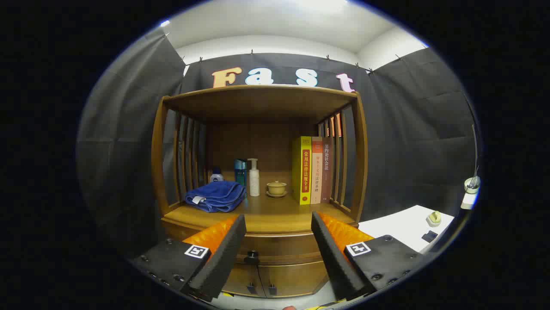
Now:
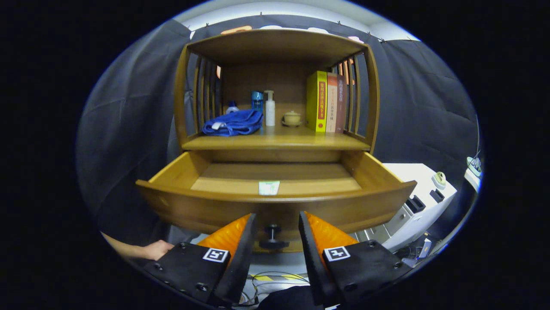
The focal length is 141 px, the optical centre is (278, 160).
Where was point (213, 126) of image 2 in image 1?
[193, 200]
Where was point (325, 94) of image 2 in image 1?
[310, 164]
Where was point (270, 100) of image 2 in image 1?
[253, 168]
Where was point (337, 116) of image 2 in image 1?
[323, 186]
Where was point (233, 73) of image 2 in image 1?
[217, 132]
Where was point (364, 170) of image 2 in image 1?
hidden
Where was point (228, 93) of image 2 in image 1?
[212, 155]
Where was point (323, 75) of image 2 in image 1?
[307, 141]
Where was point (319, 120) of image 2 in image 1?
[303, 193]
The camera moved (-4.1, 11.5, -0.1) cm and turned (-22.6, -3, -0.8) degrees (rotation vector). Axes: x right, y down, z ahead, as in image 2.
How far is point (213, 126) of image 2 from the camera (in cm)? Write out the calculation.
Match in image 1: (193, 200)
Lens distortion: too large to triangulate
Depth ≈ 43.6 cm
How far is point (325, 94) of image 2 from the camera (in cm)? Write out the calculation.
Match in image 1: (310, 164)
Lens distortion: too large to triangulate
Depth ≈ 47.9 cm
